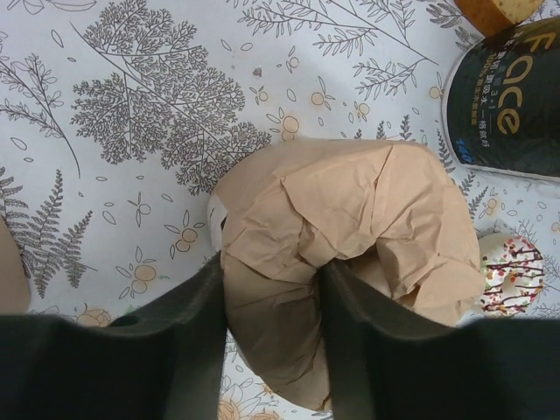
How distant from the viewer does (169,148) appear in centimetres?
20.4

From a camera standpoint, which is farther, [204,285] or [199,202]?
[199,202]

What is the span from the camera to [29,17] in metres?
0.172

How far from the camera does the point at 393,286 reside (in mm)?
122

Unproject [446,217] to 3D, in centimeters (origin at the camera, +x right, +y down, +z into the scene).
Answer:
(6.1, 0.1, 12.5)

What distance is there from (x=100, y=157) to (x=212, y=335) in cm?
14.6

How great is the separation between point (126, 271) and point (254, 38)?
162 millimetres

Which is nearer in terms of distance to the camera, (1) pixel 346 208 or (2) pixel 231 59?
(1) pixel 346 208

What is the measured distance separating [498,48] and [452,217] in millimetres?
147

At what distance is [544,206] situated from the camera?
29.2cm

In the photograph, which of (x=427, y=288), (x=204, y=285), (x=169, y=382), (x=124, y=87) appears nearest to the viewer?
(x=169, y=382)

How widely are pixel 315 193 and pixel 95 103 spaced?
5.76 inches

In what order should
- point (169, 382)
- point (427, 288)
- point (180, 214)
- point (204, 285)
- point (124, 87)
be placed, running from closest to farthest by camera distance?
point (169, 382), point (204, 285), point (427, 288), point (124, 87), point (180, 214)

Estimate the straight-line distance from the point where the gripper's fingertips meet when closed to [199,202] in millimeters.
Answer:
87

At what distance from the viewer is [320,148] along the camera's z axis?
0.426 ft

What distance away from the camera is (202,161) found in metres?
0.211

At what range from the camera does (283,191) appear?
0.115 metres

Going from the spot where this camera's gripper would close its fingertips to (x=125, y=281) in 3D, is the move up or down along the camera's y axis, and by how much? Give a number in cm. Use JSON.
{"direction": "down", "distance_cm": 2.3}

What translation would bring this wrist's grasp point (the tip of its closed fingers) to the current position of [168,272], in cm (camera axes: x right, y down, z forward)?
(-7.1, 1.9, 7.2)

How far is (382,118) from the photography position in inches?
9.24

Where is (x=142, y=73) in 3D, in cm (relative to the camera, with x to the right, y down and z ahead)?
(-7.7, -7.9, 19.1)

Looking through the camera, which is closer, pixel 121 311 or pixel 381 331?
pixel 381 331

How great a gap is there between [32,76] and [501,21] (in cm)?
28.1

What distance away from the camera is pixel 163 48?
0.627 ft

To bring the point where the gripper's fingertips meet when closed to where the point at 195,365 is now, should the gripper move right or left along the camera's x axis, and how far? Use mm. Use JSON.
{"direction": "left", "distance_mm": 17}

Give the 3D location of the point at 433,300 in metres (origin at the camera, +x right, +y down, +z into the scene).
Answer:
(0.056, 0.032, 0.125)

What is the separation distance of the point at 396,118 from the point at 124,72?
0.572 feet
